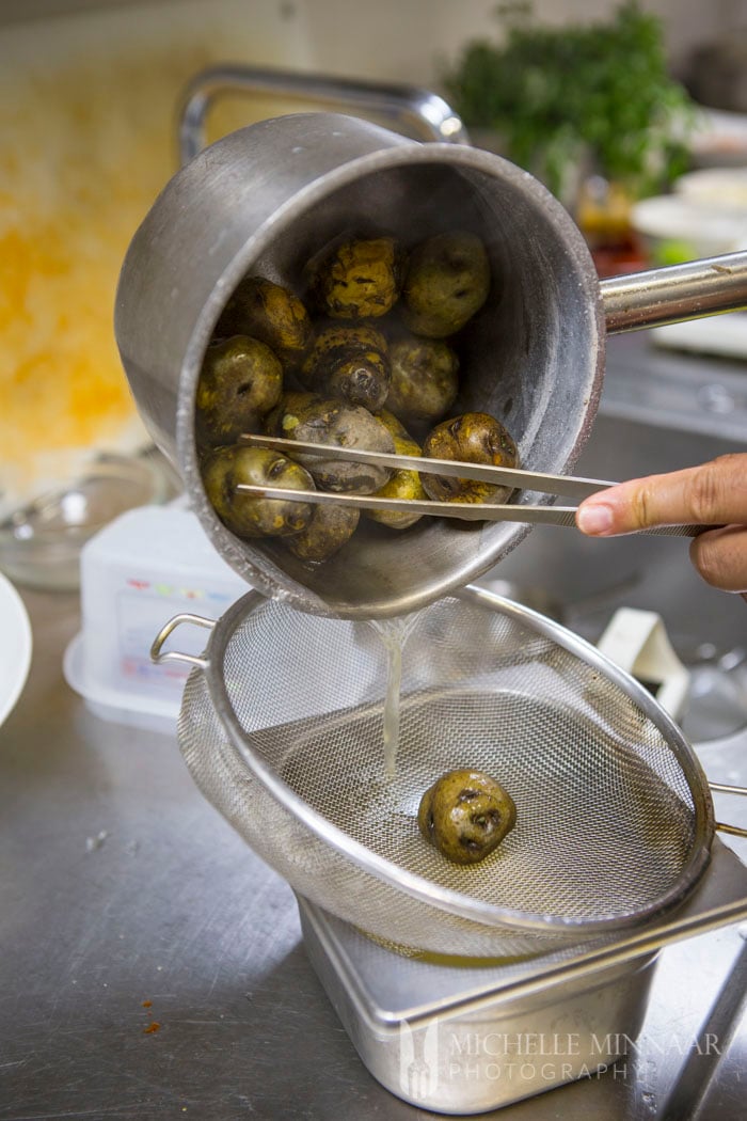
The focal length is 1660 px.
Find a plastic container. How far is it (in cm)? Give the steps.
Location: (139, 609)
Endpoints: (110, 719), (175, 508)
Size in the image = sqrt((175 - 110)^2 + (719 - 508)^2) = 221 px
Real size: about 12.3 cm
Distance = focal length * real size / size in the image = 1660 * 12.3 / 221 = 92.4 cm
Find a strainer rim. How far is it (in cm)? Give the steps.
Location: (425, 884)
Endpoints: (213, 705), (706, 849)
Size in the image = sqrt((706 - 213)^2 + (849 - 705)^2) = 514 px
Real size: about 20.9 cm
Distance = focal length * real size / size in the image = 1660 * 20.9 / 514 = 67.5 cm
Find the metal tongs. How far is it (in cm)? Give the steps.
Location: (445, 470)
Endpoints: (243, 440), (710, 527)
Size in the image = sqrt((710 - 243)^2 + (527 - 440)^2) = 475 px
Real size: about 19.0 cm
Distance = focal length * real size / size in the image = 1660 * 19.0 / 475 = 66.4 cm
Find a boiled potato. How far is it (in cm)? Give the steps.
Location: (338, 432)
Endpoints: (284, 399), (387, 480)
Size in the image = sqrt((387 - 284)^2 + (480 - 399)^2) = 131 px
Real size: about 5.5 cm
Distance = focal length * real size / size in the image = 1660 * 5.5 / 131 = 69.7 cm
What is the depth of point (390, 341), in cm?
72.2
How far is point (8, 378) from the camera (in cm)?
114.1
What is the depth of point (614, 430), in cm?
125.6
